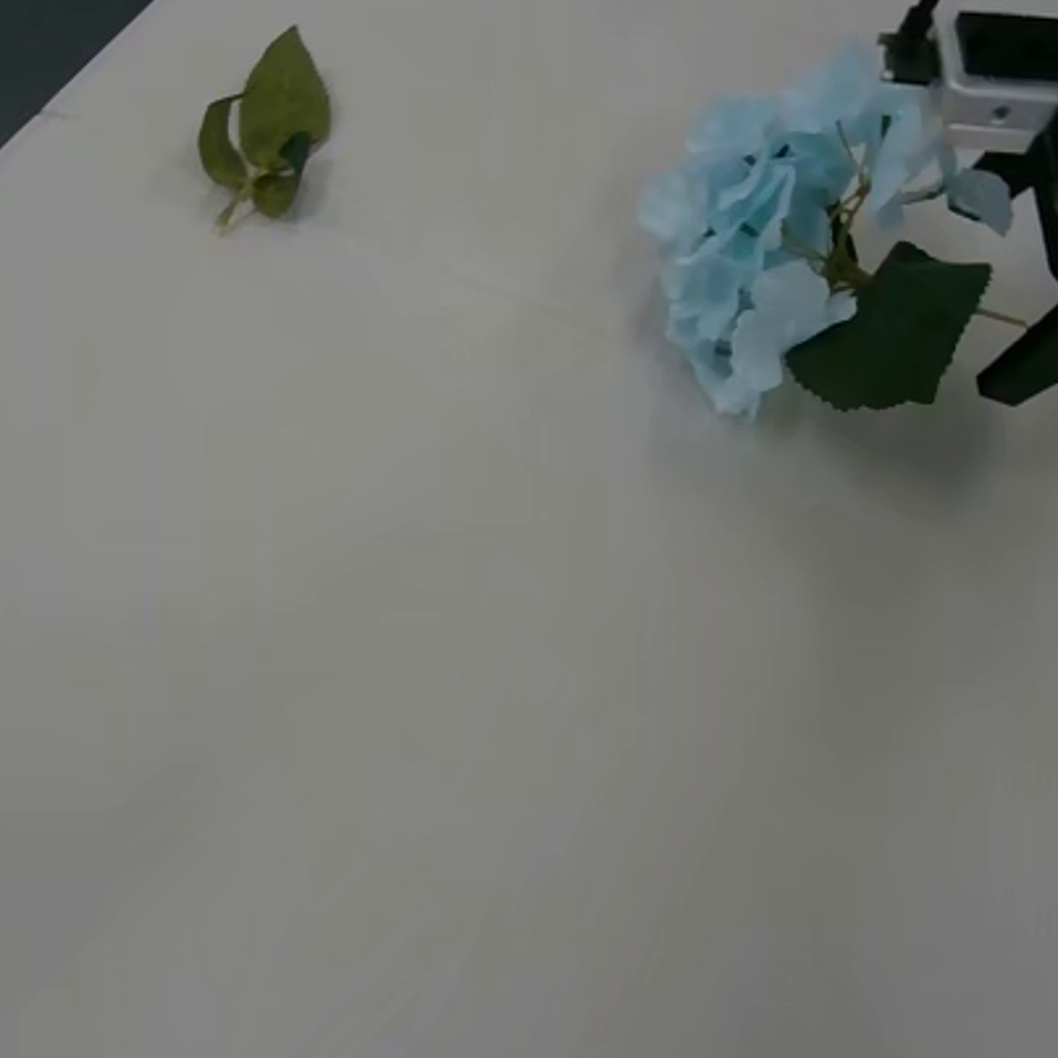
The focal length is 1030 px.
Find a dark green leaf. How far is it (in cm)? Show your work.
Pixel: (907, 326)
Opposite edges: (846, 408), (920, 252)
Span in the image = sqrt((920 - 846)**2 + (408 - 252)**2) = 173 px
Physical span ~ 6.7 cm
Distance from the camera = focal length * physical span / span in the image = 1030 * 6.7 / 173 = 39.9 cm
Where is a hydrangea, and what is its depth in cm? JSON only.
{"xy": [746, 240], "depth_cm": 43.4}
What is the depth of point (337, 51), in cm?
54.7
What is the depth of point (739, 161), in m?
0.446
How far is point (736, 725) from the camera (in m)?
0.404
